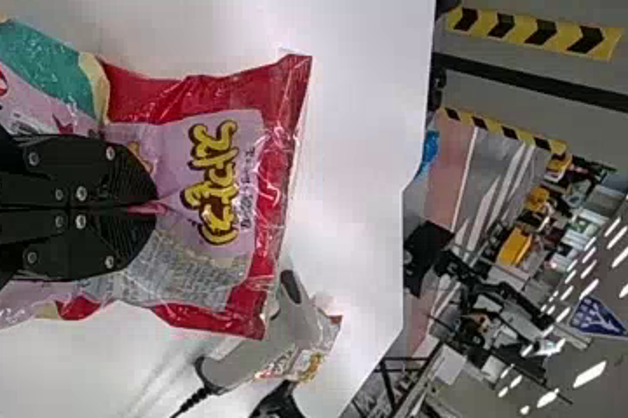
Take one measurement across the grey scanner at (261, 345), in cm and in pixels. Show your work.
Real size ≈ 14.6 cm
Edge pixels: (217, 392), (307, 298)
Size in pixels = √((307 − 217)² + (392 − 298)²) = 130 px
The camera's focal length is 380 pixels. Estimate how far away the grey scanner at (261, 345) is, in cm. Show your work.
Distance = focal length × real size / size in pixels = 380 × 14.6 / 130 = 42.7 cm
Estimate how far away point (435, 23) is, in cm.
207.5
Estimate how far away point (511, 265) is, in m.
8.663
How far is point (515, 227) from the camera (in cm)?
904.8
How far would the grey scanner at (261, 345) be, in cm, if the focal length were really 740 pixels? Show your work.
Distance = focal length × real size / size in pixels = 740 × 14.6 / 130 = 83.1 cm
